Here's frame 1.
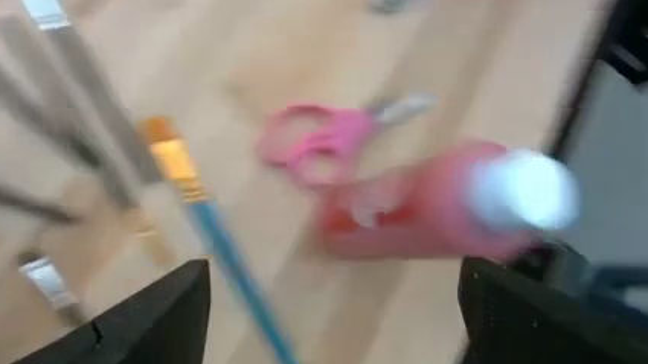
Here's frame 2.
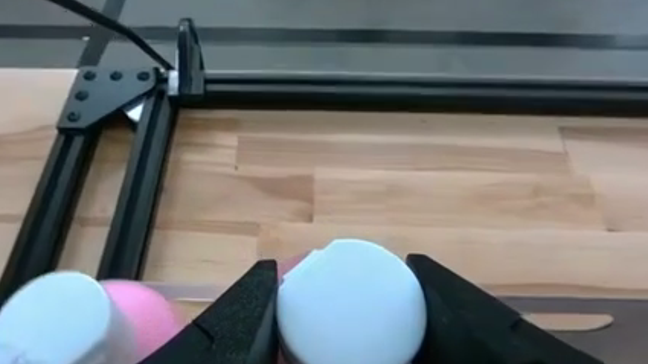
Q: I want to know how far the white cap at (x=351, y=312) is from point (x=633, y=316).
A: around 17.4 centimetres
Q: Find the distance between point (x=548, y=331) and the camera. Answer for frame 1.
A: around 7.7 centimetres
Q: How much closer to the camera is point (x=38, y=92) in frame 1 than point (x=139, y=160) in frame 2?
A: 4.6 centimetres
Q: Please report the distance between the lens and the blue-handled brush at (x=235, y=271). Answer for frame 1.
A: around 29.1 centimetres
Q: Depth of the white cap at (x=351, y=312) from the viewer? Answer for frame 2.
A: around 8.5 centimetres
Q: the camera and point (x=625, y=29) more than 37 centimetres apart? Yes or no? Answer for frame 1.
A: yes
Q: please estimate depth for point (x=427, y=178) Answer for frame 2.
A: around 34.0 centimetres
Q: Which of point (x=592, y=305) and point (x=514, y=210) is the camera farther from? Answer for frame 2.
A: point (x=514, y=210)
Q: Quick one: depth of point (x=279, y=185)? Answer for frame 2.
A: around 33.3 centimetres
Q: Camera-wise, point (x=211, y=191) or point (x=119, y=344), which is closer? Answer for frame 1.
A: point (x=119, y=344)
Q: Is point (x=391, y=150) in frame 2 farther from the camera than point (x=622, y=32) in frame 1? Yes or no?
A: no
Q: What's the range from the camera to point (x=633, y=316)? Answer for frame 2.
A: around 20.7 centimetres
